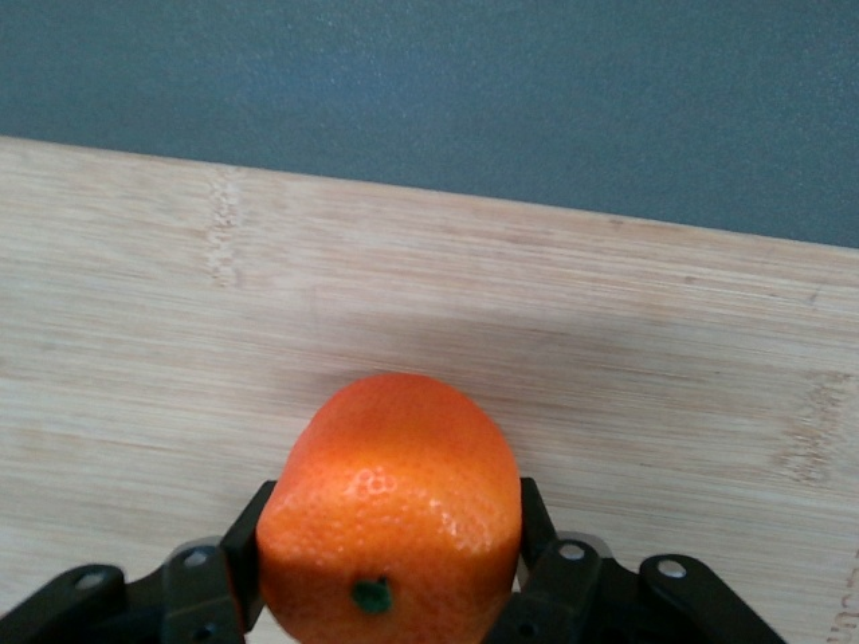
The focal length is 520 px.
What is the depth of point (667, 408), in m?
0.156
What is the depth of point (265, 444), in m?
0.166
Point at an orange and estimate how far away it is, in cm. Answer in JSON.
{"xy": [389, 529], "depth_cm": 11.0}
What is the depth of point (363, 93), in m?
0.152
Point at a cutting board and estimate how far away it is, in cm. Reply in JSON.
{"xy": [663, 369], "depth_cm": 15.4}
